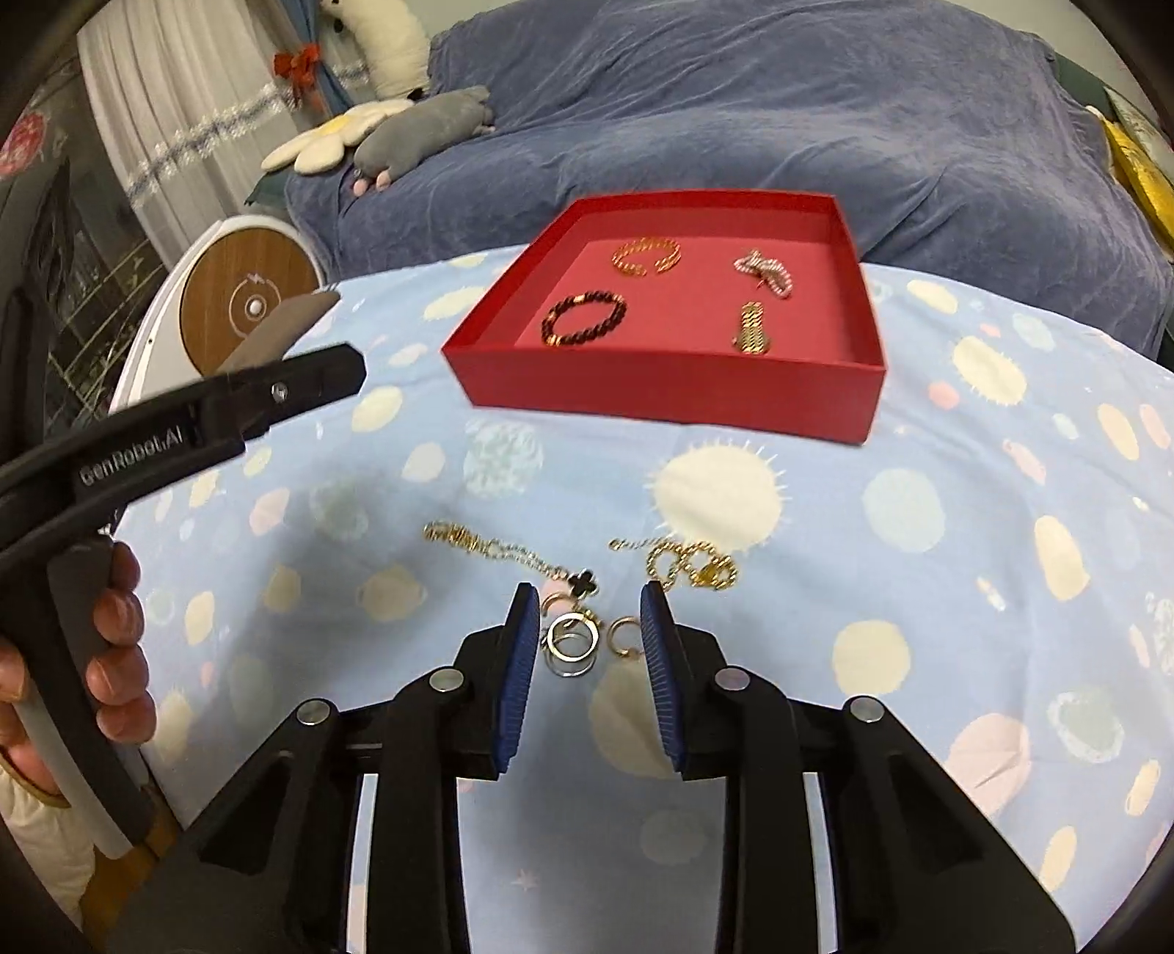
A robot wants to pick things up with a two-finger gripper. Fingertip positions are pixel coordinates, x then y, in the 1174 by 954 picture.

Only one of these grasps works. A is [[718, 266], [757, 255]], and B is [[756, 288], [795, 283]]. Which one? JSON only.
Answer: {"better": "B", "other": "slips"}

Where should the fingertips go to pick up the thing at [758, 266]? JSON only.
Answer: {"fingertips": [[743, 283], [794, 277]]}

